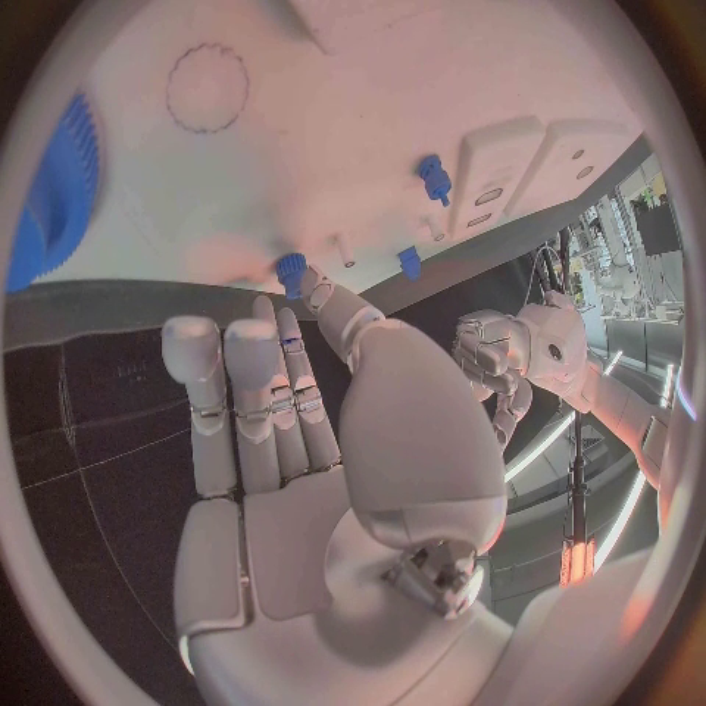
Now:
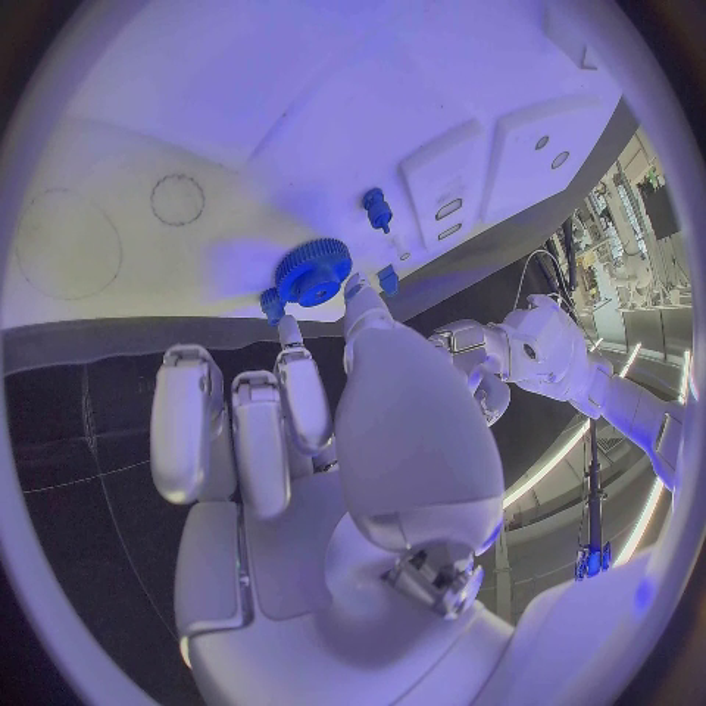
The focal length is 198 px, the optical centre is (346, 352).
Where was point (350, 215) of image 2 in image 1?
[402, 179]
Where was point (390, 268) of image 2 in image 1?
[413, 249]
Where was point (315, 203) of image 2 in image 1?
[374, 153]
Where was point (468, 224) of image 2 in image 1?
[496, 215]
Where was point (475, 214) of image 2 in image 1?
[504, 206]
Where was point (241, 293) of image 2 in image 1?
[255, 256]
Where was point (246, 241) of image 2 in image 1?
[281, 182]
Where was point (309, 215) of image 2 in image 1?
[363, 166]
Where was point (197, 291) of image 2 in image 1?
[201, 246]
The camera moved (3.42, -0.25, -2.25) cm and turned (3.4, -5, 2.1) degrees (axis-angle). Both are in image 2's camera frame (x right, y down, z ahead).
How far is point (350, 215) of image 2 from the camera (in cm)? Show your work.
In image 1: (402, 179)
Lens distortion: too large to triangulate
Estimated depth ≈ 11.8 cm
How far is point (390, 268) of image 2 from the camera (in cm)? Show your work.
In image 1: (413, 249)
Lens distortion: too large to triangulate
Estimated depth ≈ 20.8 cm
